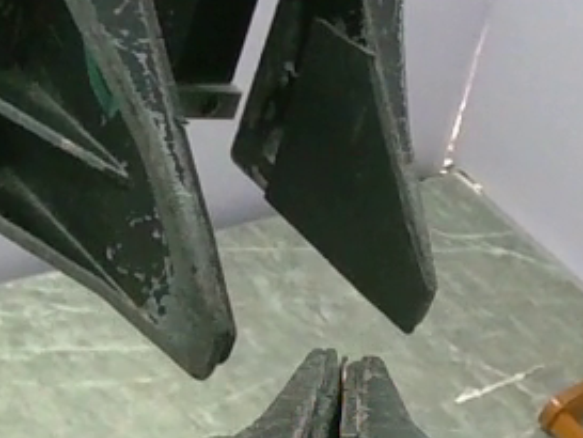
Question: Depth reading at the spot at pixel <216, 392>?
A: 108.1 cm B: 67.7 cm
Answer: B

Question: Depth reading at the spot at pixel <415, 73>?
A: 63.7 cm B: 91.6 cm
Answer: B

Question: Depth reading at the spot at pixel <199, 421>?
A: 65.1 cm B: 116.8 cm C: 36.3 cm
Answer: A

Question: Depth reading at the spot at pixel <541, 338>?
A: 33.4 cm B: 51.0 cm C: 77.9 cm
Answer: C

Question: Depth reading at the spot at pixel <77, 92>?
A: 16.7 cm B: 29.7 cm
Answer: A

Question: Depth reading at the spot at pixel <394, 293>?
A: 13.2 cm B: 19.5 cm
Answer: B

